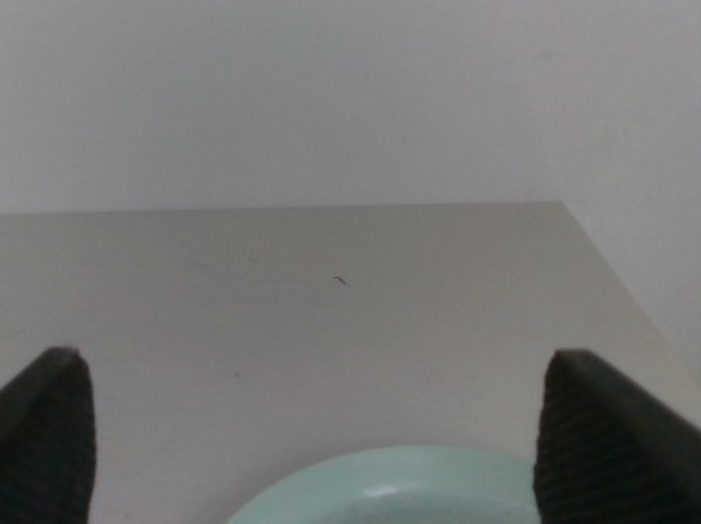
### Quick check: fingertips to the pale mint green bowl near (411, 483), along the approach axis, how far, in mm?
199

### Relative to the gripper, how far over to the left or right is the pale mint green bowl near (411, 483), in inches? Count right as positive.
1.9

